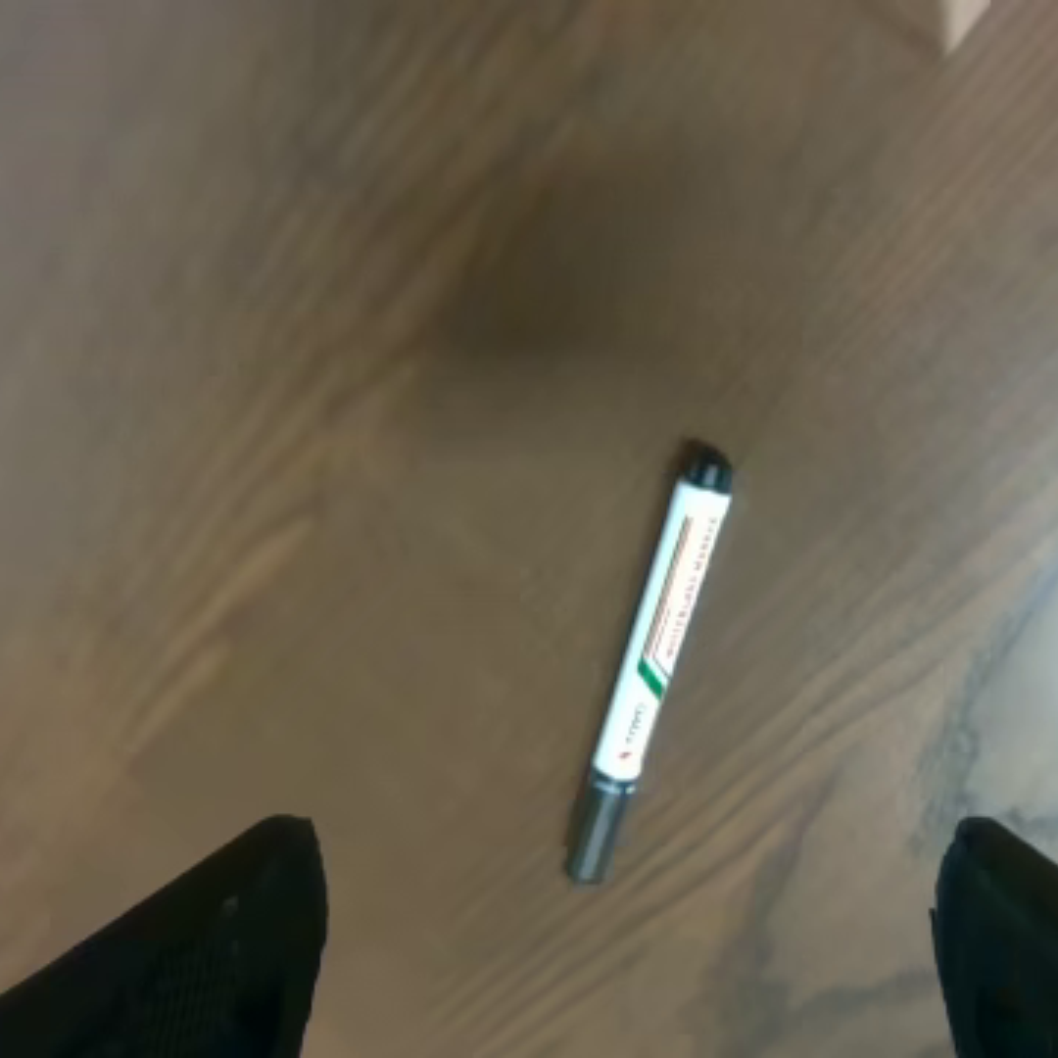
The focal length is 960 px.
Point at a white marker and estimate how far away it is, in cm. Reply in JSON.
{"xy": [703, 498], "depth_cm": 26.6}
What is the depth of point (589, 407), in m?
0.291
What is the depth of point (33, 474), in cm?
37.0
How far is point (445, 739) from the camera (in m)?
0.322
